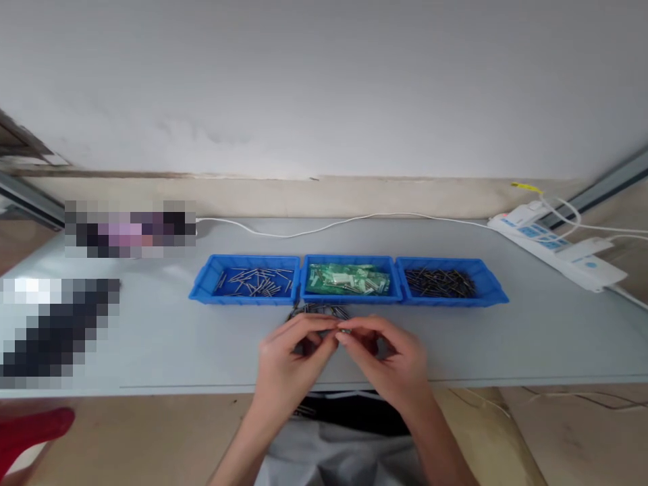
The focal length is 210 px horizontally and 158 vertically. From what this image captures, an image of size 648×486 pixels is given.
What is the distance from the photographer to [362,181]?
0.410m

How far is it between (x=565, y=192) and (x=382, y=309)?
19.06 inches

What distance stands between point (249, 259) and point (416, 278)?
293mm

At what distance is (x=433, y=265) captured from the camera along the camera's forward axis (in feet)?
1.199

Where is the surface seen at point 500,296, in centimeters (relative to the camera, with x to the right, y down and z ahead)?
(26.2, 10.5, 31.3)

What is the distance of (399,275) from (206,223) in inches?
15.35

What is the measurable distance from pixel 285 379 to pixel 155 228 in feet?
1.301

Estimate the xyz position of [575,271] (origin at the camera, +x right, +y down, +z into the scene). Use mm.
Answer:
(460, 69, 383)

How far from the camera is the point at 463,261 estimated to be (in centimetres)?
36.1

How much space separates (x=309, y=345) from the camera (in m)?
0.273

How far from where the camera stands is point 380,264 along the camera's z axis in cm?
36.4

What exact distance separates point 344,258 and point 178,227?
349 mm

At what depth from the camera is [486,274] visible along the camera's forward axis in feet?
1.102

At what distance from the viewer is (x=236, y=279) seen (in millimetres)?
359

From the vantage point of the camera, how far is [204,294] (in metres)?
0.318

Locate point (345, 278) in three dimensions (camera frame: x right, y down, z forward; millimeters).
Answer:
(33, 73, 328)

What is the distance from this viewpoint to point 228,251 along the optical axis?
460mm

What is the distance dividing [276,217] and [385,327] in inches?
15.22
